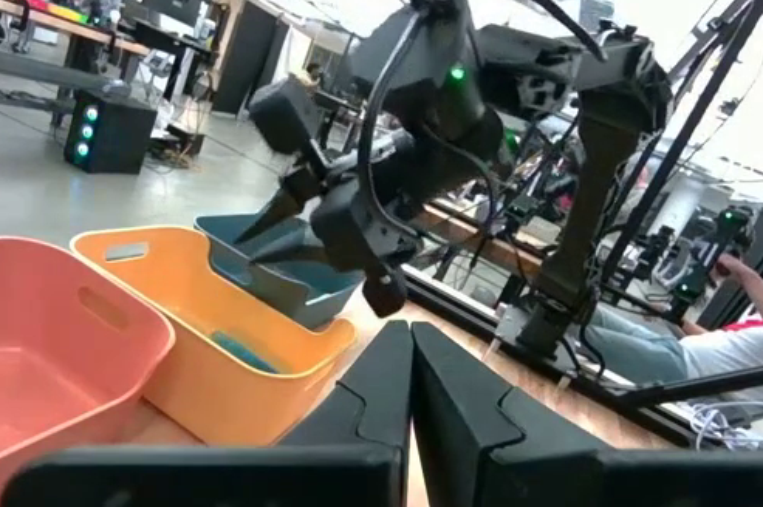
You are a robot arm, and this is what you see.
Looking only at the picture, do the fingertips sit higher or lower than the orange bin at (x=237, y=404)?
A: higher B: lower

A: higher

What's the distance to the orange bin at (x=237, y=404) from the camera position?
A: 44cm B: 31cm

B: 31cm

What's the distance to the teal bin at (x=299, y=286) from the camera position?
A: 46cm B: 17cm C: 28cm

A: 46cm

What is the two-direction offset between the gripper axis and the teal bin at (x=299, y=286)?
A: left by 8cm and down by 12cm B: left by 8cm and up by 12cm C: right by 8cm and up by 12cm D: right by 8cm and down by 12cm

A: left by 8cm and down by 12cm

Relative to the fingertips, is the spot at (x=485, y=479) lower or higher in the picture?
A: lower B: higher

A: lower

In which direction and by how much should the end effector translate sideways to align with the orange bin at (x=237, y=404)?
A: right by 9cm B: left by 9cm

B: left by 9cm

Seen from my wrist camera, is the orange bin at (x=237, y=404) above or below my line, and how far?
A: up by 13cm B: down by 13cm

B: down by 13cm

